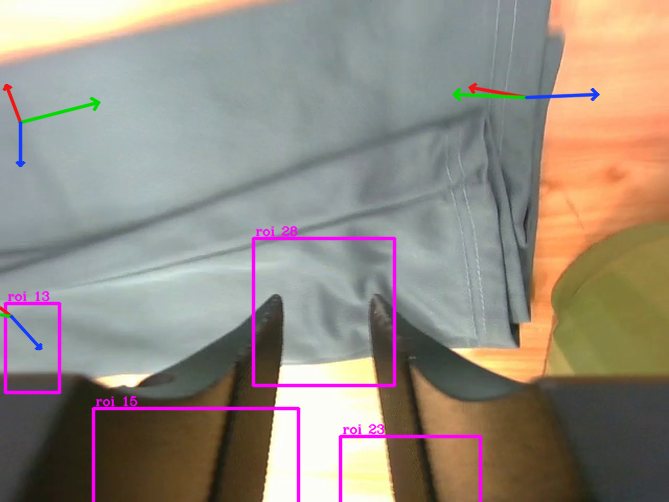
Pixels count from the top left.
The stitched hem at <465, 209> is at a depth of 21.1 cm.
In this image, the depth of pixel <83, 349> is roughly 29.1 cm.
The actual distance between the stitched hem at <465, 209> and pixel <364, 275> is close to 6.8 cm.
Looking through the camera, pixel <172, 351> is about 27.9 cm away.
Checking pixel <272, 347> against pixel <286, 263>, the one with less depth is pixel <272, 347>.
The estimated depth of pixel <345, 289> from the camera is 24.3 cm.
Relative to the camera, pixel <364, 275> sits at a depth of 23.7 cm.
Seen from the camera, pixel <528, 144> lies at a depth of 19.4 cm.
